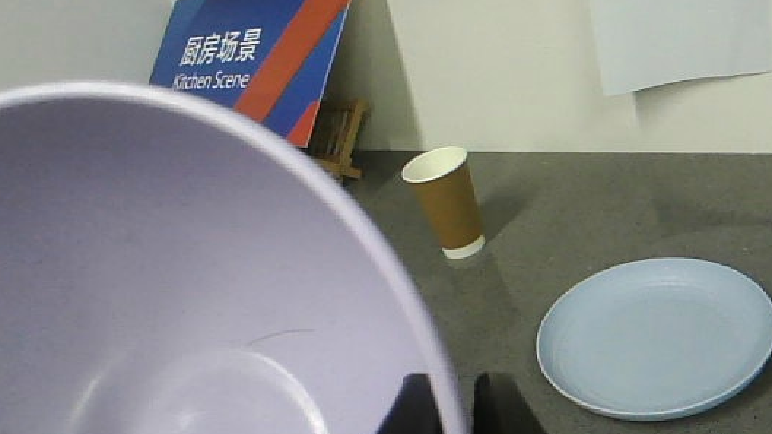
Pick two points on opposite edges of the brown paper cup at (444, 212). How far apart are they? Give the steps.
True size ~ 14.6 cm
Opposite edges: (431, 151), (454, 258)
Size in pixels = sqrt((454 - 431)**2 + (258 - 151)**2) = 109 px
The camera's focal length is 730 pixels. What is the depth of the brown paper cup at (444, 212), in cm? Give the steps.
Distance = focal length * true size / size in pixels = 730 * 14.6 / 109 = 97.8 cm
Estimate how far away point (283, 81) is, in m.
1.166
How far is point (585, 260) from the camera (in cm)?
87.1
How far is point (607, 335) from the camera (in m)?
0.733
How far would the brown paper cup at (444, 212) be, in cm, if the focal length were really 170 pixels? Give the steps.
Distance = focal length * true size / size in pixels = 170 * 14.6 / 109 = 22.8 cm
